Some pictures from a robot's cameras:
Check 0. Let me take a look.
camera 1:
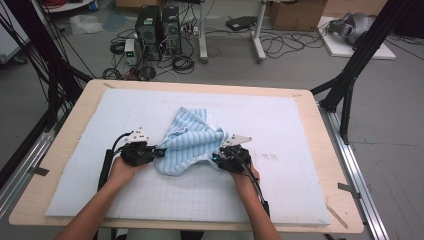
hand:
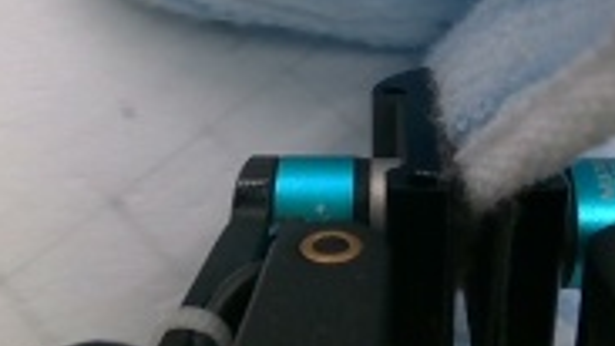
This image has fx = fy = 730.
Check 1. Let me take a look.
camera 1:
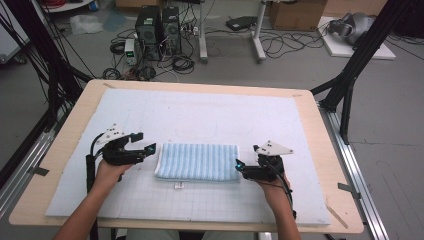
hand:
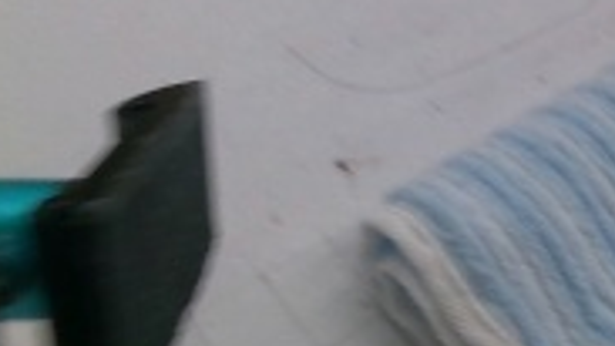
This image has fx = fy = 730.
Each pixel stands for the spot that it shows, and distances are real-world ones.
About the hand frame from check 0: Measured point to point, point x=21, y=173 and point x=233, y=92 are 0.04 m apart.
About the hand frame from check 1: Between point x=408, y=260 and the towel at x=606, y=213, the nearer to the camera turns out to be point x=408, y=260.
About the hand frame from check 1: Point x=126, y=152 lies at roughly 0.08 m from the camera.
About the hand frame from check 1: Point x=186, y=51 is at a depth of 0.23 m.
